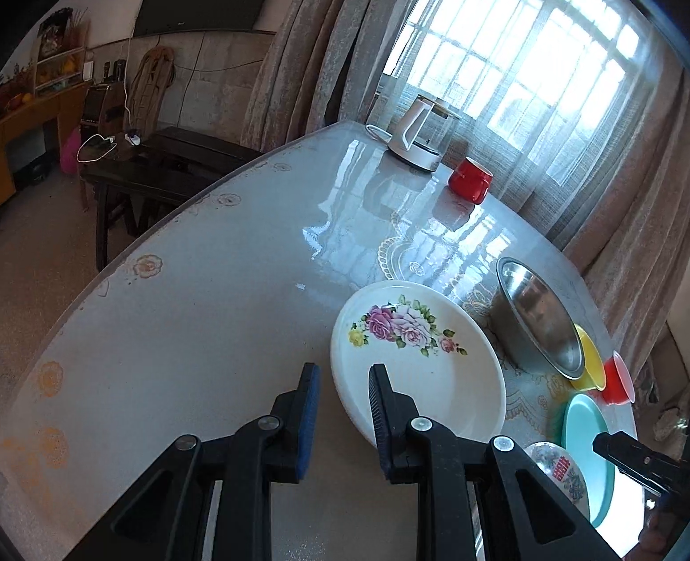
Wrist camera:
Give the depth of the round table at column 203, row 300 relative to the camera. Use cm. around 17.5 centimeters
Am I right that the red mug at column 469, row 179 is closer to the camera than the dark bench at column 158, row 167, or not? yep
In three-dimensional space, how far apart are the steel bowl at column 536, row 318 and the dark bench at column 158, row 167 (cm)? around 138.9 centimeters
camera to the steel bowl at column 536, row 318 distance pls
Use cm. around 31.1 centimeters
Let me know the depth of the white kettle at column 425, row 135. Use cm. around 56.2 centimeters
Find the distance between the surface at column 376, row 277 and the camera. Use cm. around 25.8 centimeters
